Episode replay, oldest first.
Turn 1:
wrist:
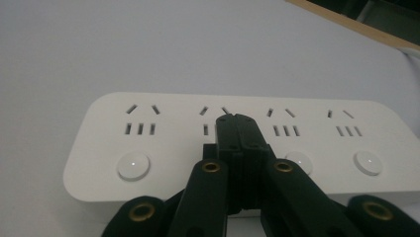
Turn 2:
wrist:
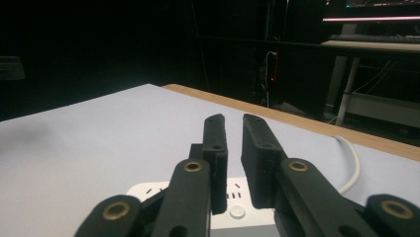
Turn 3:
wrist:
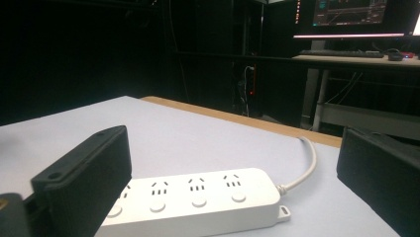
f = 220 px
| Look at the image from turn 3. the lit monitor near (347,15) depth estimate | 1382 millimetres |
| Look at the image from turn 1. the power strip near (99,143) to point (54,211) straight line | 47 millimetres |
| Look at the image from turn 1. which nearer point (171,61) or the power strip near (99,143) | the power strip near (99,143) |
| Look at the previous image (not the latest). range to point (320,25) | 1815 millimetres |
